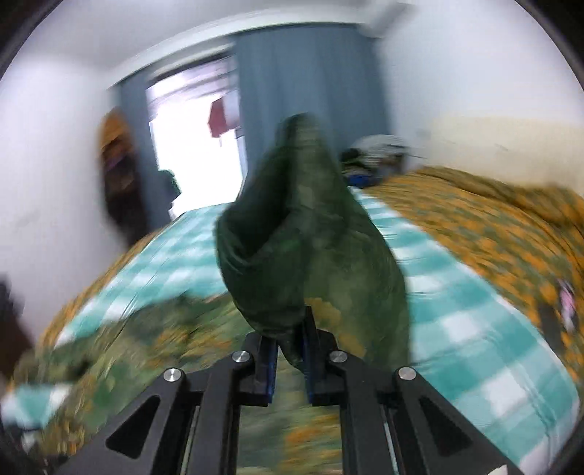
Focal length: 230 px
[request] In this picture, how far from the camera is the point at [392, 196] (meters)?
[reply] 1.187 m.
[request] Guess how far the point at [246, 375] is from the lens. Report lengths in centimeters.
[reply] 6.9 cm.
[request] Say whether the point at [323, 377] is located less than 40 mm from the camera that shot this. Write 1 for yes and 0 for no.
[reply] 0
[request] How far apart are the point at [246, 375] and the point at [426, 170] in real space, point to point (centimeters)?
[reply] 160.4 cm.
